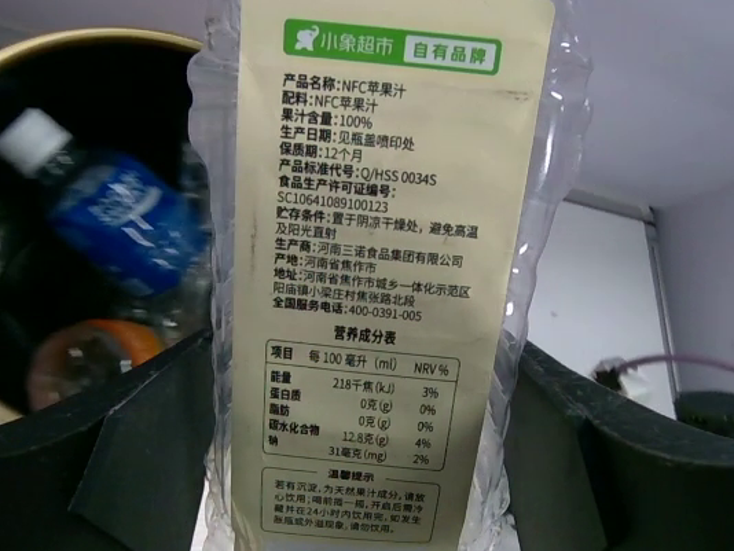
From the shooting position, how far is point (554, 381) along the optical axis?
10.1cm

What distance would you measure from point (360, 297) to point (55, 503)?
0.209ft

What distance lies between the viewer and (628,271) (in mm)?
845

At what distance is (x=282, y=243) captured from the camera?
0.11 m

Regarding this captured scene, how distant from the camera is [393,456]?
0.12m

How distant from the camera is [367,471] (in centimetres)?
12.3

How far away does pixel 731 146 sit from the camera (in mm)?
721

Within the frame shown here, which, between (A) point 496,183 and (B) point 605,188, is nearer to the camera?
(A) point 496,183

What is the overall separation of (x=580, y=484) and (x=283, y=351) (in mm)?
64

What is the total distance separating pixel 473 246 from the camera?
11.1 centimetres

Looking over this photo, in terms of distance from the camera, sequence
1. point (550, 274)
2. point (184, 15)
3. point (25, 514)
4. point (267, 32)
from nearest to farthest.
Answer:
1. point (25, 514)
2. point (267, 32)
3. point (184, 15)
4. point (550, 274)

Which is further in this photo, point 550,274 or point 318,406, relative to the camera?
point 550,274

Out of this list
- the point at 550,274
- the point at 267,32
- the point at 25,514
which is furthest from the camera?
the point at 550,274

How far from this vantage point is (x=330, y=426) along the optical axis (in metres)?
0.12

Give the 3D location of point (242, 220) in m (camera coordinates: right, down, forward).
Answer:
(-0.025, -0.011, 0.109)

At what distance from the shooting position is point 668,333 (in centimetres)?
86.2

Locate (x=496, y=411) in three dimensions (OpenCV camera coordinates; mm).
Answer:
(30, 31, 122)

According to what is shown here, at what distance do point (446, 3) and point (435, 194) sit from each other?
0.117 feet

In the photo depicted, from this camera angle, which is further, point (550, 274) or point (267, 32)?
point (550, 274)

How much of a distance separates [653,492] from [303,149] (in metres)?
0.08

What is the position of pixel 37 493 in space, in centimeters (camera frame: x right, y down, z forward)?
(-4.1, 2.7, 6.7)

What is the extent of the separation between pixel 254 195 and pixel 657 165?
814 mm

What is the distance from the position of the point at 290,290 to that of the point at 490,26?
0.07 meters
